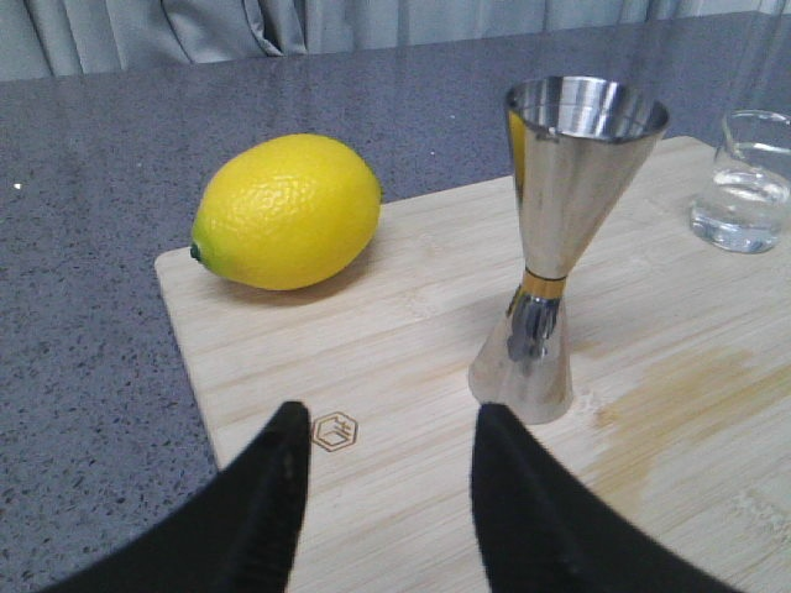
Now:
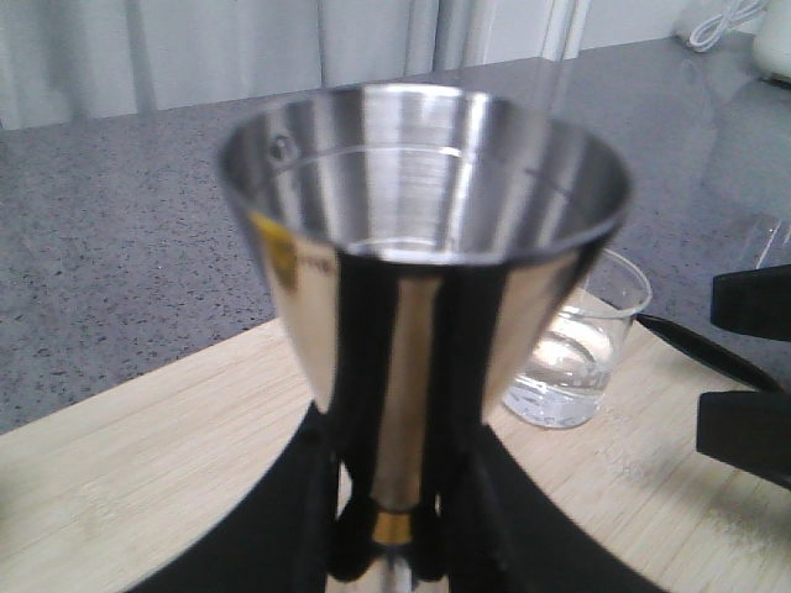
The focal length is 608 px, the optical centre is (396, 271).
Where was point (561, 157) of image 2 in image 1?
moved
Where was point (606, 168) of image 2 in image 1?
moved
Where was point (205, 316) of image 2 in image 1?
[469, 175]
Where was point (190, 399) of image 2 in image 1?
[475, 206]
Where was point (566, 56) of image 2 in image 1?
[785, 11]
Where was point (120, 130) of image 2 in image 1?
[389, 58]
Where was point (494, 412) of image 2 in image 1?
[691, 238]
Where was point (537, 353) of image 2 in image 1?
[732, 190]
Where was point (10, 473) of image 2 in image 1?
[379, 224]
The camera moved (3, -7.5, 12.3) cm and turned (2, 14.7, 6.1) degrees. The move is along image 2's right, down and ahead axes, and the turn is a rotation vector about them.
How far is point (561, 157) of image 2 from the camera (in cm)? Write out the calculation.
Match in image 1: it moved, so can't triangulate
Depth ≈ 9.5 cm
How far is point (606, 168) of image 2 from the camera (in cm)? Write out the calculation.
Match in image 1: it moved, so can't triangulate
Depth ≈ 8.8 cm
